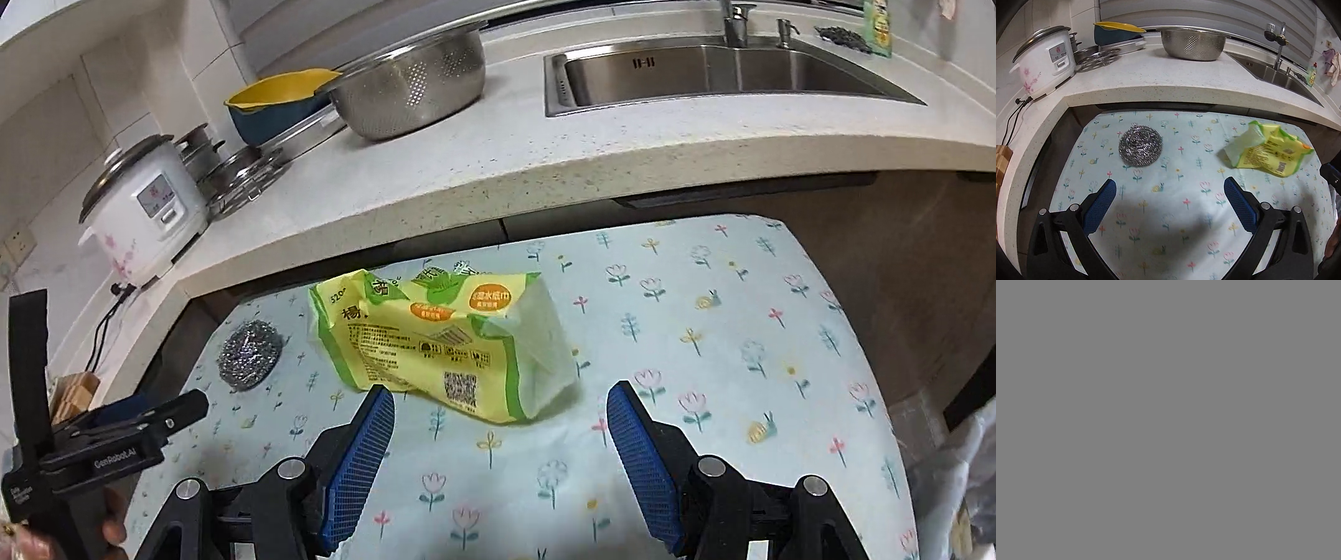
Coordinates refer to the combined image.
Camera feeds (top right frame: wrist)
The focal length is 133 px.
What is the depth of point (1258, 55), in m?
0.591
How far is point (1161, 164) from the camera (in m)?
0.222
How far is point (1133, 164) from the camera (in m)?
0.222
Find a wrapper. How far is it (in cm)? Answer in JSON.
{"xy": [1270, 151], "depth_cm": 17.4}
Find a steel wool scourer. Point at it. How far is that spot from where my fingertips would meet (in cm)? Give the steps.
Where the fingertips would meet: at (1168, 174), depth ≈ 13.1 cm
Steel wool scourer: at (1140, 147), depth ≈ 20.7 cm
Forward = object depth − fingertip depth = 20.7 − 13.1 = 7.6 cm
Right of the fingertips ≈ -4.6 cm
Down from the fingertips ≈ -2.3 cm
Distance = √(forward² + right² + down²) = √(7.6² + (-4.6)² + (-2.3)²) = 9.2 cm
